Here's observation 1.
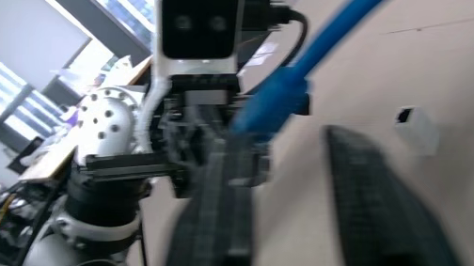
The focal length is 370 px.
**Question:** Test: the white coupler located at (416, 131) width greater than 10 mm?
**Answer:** Yes

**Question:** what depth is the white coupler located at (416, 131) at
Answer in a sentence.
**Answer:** From the viewpoint of this photo, the white coupler located at (416, 131) is 252 mm away.

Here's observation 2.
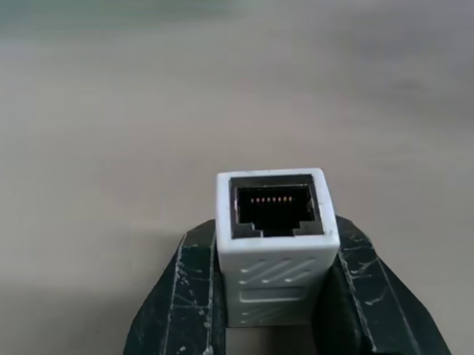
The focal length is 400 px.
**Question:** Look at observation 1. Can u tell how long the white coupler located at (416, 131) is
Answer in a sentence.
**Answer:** The length of the white coupler located at (416, 131) is about 36 mm.

